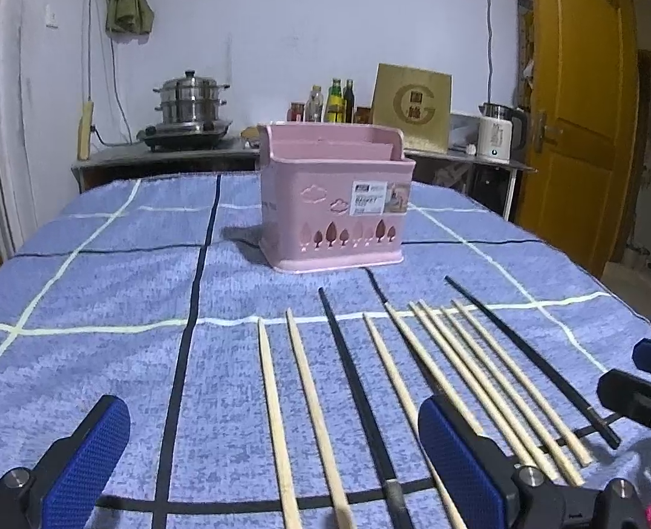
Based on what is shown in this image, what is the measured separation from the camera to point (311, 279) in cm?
34.0

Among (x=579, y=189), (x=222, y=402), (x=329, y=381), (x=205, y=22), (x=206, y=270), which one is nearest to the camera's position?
(x=222, y=402)

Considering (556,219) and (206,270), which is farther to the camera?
(556,219)

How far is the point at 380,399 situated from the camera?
8.42 inches

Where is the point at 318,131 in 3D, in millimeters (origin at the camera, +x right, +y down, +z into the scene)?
(-5, -152, 406)

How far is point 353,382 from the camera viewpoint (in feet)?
0.743

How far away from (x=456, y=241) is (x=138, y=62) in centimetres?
168.7

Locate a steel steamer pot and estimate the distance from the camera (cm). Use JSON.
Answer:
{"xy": [190, 96], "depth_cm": 126.0}

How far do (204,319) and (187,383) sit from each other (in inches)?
2.83

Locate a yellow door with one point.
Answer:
[575,111]

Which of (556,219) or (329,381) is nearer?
(329,381)

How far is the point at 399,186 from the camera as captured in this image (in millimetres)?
368

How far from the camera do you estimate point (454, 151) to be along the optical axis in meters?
1.425

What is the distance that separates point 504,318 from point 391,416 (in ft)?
0.553

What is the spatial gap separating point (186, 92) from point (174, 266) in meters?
1.192

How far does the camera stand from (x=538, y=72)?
4.215ft

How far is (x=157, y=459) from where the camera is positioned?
0.155 meters

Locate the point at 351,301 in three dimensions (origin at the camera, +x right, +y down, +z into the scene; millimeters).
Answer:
(23, 31, 316)

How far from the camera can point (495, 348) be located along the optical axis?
0.266 m
